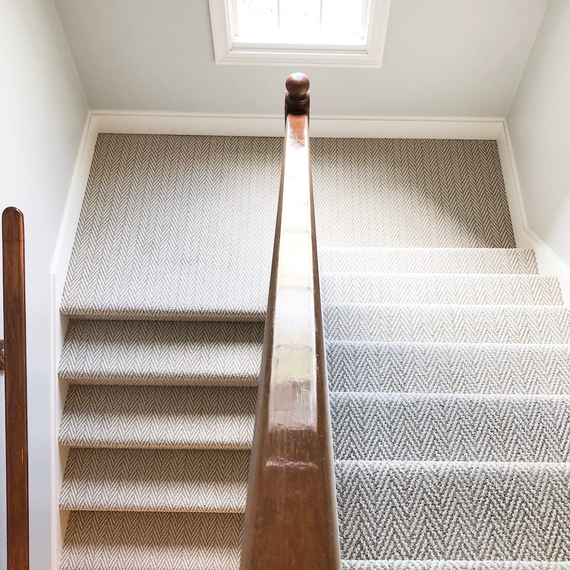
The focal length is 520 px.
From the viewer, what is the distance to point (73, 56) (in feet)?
8.76

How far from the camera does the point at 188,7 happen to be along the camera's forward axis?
2.53 m

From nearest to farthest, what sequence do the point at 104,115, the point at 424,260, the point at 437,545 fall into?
the point at 437,545, the point at 424,260, the point at 104,115

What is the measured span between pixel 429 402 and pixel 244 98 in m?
2.09

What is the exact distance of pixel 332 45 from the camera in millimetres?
2691

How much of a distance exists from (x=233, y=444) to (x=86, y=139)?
1783 mm

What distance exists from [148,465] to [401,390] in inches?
52.2

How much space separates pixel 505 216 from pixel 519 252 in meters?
0.34

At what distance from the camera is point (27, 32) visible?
2165mm

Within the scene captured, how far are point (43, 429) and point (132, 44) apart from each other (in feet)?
6.17

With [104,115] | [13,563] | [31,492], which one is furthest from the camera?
[104,115]

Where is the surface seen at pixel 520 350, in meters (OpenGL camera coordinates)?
(0.75, -0.21, -1.64)

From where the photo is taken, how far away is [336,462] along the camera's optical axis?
1135 mm

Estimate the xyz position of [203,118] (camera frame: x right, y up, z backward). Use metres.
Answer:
(-0.46, 0.93, -2.94)

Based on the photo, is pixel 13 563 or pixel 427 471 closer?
pixel 427 471

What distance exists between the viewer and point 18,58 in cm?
207

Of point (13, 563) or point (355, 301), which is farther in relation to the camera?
point (355, 301)

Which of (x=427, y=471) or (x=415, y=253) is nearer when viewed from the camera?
(x=427, y=471)

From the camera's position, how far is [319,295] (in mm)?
821

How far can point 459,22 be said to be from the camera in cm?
257

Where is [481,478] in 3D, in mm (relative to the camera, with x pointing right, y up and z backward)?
(426, -419, -1119)

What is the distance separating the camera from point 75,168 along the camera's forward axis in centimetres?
265

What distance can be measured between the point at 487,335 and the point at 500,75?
1651mm
